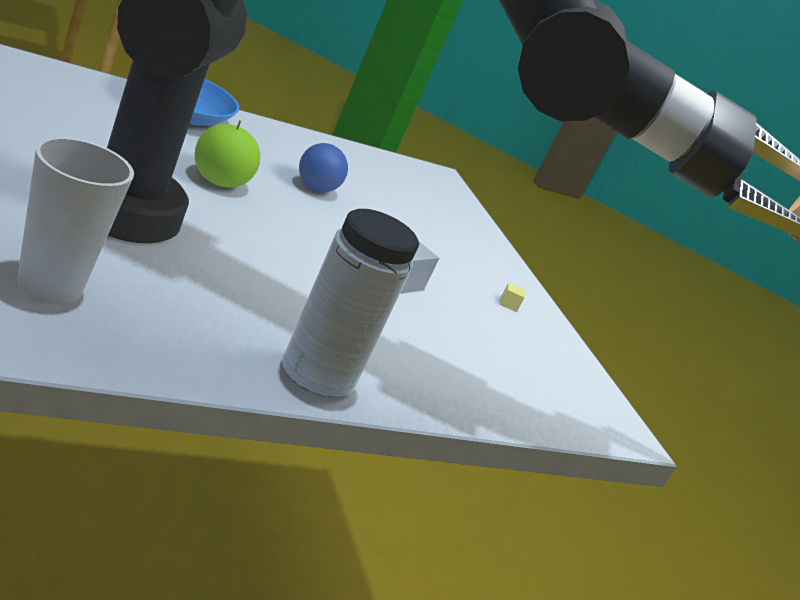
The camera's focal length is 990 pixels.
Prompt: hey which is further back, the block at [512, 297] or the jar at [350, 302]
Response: Of the two, the block at [512, 297] and the jar at [350, 302], the farther is the block.

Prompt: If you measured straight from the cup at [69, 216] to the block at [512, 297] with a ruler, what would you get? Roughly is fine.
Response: As the crow flies, the cup at [69, 216] to the block at [512, 297] is 519mm.

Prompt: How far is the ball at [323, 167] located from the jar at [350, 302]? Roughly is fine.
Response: The direct distance between the ball at [323, 167] and the jar at [350, 302] works out to 395mm.

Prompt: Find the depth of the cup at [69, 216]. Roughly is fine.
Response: The camera depth at the cup at [69, 216] is 714mm.

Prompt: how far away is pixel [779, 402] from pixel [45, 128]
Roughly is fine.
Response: The vector from pixel [45, 128] to pixel [779, 402] has a length of 2540mm.

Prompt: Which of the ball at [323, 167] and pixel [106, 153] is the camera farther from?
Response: Between pixel [106, 153] and the ball at [323, 167], the one that lies farther from the camera is the ball at [323, 167].

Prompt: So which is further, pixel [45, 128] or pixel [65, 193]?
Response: Comparing pixel [65, 193] and pixel [45, 128], the more distant object is pixel [45, 128].

